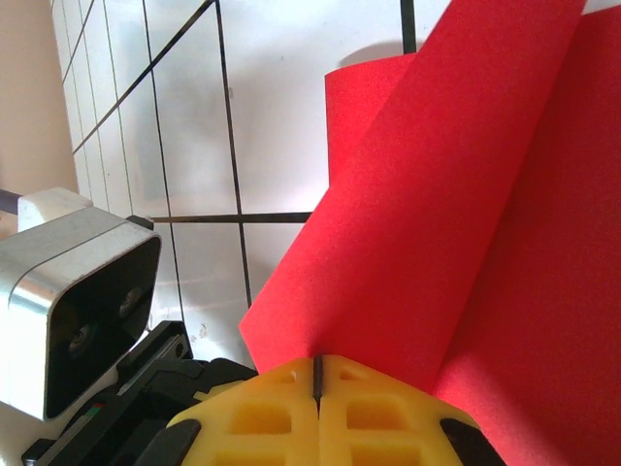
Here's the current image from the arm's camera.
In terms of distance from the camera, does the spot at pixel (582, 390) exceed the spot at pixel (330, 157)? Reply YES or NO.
NO.
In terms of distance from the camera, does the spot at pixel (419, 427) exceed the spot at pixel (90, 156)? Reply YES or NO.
NO.
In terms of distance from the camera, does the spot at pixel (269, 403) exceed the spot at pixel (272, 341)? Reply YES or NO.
NO.
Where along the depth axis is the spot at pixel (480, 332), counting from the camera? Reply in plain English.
9.0 cm, roughly.
